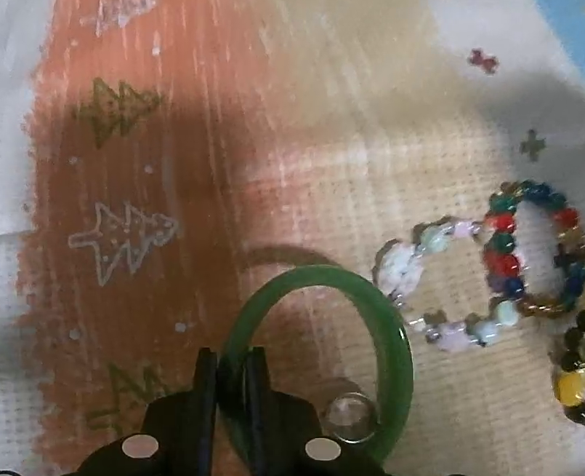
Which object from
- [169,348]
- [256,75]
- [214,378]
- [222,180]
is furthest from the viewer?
[256,75]

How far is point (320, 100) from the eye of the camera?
19.4 cm

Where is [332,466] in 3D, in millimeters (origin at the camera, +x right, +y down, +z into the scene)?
(8, 40, 72)

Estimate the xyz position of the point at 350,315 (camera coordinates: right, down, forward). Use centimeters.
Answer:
(2.2, 2.8, 16.2)

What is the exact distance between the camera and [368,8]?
0.221 meters

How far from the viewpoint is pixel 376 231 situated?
174 mm

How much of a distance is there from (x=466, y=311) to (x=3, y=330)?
0.592ft

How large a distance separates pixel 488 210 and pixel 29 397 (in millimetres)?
200

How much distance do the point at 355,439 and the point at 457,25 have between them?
219mm

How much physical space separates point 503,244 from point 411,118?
69mm

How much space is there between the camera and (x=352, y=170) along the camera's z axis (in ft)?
0.599

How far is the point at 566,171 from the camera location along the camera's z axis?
19.5cm

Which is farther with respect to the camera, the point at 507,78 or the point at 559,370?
the point at 507,78

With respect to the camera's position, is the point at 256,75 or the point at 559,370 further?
the point at 256,75

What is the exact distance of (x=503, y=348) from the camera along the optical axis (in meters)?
0.163

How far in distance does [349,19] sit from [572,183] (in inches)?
5.57

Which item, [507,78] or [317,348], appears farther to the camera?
[507,78]

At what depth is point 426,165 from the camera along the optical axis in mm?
187

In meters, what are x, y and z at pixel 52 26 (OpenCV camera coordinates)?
(-0.127, -0.119, 0.200)

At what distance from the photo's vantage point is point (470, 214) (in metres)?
0.182

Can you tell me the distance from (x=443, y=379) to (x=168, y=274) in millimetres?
111

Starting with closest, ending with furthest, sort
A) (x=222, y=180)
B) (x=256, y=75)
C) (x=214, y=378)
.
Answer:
1. (x=214, y=378)
2. (x=222, y=180)
3. (x=256, y=75)

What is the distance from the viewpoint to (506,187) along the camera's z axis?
0.188 meters
